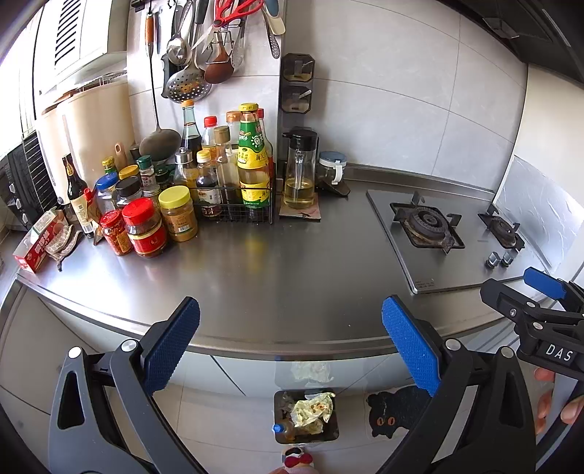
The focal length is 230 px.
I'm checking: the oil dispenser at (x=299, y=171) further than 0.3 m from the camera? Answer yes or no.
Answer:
yes
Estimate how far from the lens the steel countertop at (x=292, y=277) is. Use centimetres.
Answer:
Its depth is about 40.9 cm.
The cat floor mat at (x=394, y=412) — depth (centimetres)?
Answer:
About 75.1 cm.
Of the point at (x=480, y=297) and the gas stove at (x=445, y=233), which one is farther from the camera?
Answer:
My answer is the gas stove at (x=445, y=233).
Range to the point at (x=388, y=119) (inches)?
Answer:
24.3 in from the camera.
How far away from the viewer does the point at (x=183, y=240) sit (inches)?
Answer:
About 18.1 in from the camera.
